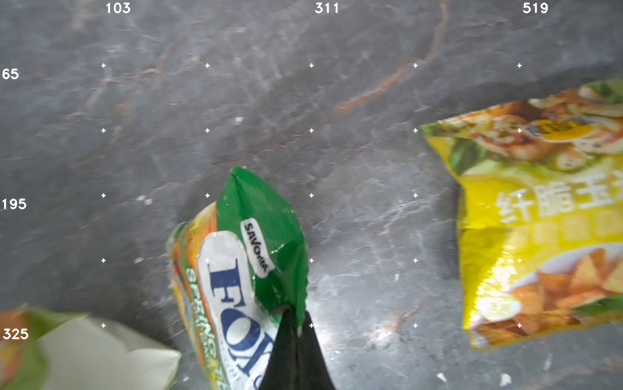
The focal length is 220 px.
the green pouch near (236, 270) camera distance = 3.4 in.
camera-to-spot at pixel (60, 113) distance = 7.8 in.
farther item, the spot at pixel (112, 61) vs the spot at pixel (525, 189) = The spot at pixel (112, 61).
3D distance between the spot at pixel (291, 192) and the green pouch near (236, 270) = 3.9 in.
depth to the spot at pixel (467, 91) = 6.3 in.
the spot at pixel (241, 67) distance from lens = 6.9 in.
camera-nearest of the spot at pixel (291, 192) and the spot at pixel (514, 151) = The spot at pixel (514, 151).
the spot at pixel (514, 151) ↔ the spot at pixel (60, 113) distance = 13.8 in.
